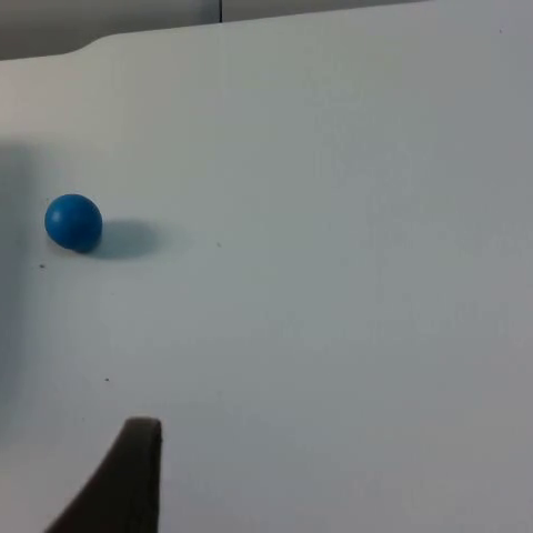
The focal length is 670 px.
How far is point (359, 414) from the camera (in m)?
0.42
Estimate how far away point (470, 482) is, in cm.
38.3
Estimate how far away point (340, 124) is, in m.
0.61
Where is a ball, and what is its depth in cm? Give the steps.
Location: (72, 222)
Endpoints: (44, 223), (102, 223)
Span in the image = 102 - 44 = 58 px
Actual span: about 4.2 cm
Depth = focal length * actual span / span in the image = 670 * 4.2 / 58 = 48.5 cm
